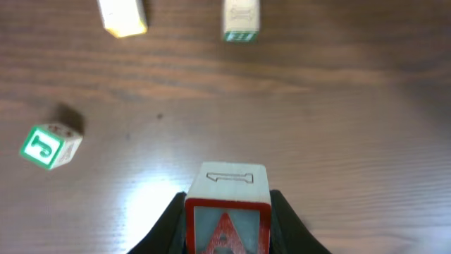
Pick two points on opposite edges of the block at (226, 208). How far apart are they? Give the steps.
Physical size ≈ 2.9 cm
Edge pixels: (184, 208), (270, 208)
Apparent size = 270 − 184 = 86 px
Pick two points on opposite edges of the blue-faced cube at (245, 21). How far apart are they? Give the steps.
Physical size ≈ 3.3 cm
Edge pixels: (223, 21), (259, 21)
Apparent size = 259 − 223 = 36 px
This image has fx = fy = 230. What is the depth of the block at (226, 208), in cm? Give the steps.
Distance = focal length × physical size / apparent size = 230 × 2.9 / 86 = 7.8 cm
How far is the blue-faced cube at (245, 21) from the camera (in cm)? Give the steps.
Distance = focal length × physical size / apparent size = 230 × 3.3 / 36 = 21.1 cm
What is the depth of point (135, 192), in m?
0.23
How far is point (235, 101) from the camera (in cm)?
23.6
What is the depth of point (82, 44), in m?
0.22
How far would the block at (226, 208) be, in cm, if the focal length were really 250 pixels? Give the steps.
Distance = focal length × physical size / apparent size = 250 × 2.9 / 86 = 8.4 cm
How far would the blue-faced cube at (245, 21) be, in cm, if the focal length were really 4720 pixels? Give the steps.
Distance = focal length × physical size / apparent size = 4720 × 3.3 / 36 = 432.7 cm
